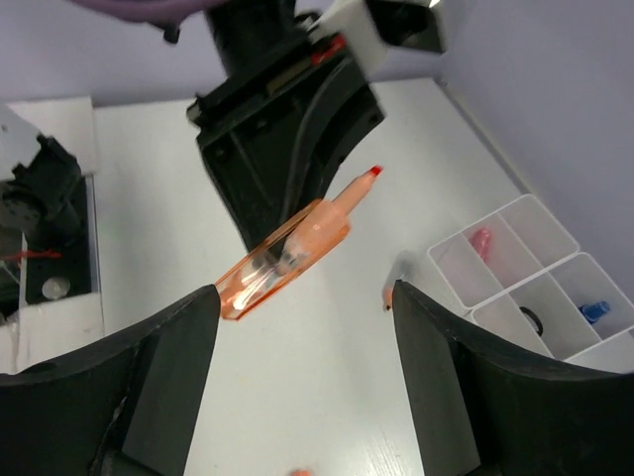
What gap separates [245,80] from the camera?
21.4 centimetres

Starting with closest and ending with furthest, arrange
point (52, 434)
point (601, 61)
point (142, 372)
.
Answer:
point (52, 434)
point (142, 372)
point (601, 61)

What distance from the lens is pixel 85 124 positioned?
63.7 centimetres

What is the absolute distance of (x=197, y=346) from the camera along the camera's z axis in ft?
0.40

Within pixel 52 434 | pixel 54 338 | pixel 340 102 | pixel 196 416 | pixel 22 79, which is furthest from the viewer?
pixel 22 79

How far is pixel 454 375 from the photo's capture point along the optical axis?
81mm

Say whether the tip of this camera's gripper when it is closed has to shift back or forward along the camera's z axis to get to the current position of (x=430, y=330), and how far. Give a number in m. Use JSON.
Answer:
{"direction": "back", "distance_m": 0.050}

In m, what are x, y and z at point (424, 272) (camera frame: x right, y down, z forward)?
(0.143, 0.042, 0.530)

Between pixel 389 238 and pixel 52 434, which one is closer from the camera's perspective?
pixel 52 434

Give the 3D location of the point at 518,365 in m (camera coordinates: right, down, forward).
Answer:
(0.037, 0.023, 0.072)

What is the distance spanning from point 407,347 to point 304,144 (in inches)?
5.06

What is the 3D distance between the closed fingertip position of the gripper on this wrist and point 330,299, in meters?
0.39

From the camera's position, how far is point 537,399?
50mm

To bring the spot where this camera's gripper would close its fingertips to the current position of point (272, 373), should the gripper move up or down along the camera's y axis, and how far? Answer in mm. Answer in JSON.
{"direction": "down", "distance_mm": 138}

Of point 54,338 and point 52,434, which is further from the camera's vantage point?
point 54,338

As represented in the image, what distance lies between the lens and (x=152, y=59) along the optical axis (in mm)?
662

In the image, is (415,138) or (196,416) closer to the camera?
(196,416)

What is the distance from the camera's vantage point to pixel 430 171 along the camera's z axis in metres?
0.70

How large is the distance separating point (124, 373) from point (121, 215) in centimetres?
53.9

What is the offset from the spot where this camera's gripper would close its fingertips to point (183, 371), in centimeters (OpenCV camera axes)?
(-3.3, 1.7, -4.0)

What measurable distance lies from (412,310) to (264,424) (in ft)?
1.23

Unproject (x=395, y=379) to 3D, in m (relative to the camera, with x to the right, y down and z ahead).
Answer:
(0.095, 0.170, 0.482)

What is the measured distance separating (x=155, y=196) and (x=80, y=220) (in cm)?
10.3

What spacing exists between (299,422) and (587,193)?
57.3 cm

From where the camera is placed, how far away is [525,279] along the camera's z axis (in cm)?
46.9

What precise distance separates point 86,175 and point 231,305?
52.1 cm

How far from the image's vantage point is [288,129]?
22.2cm
